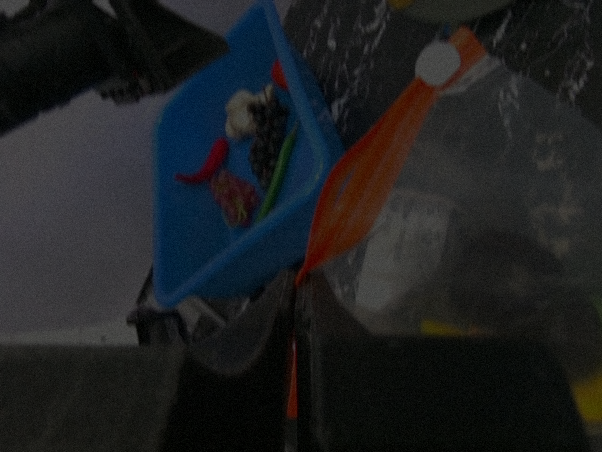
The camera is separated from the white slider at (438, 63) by 6.0 inches.
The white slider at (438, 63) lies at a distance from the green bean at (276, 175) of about 18.8 inches.
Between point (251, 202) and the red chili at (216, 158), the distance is 5.6 inches.
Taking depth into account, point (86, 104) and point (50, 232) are 8.7 inches apart.
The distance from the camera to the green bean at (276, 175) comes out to 24.5 inches.
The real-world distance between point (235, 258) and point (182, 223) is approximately 7.9 inches.
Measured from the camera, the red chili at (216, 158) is 29.1 inches away.
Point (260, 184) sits 25.3 inches from the camera.
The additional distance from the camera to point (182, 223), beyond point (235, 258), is 6.5 inches.
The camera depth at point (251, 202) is 25.6 inches.
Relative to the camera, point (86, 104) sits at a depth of 26.7 inches.
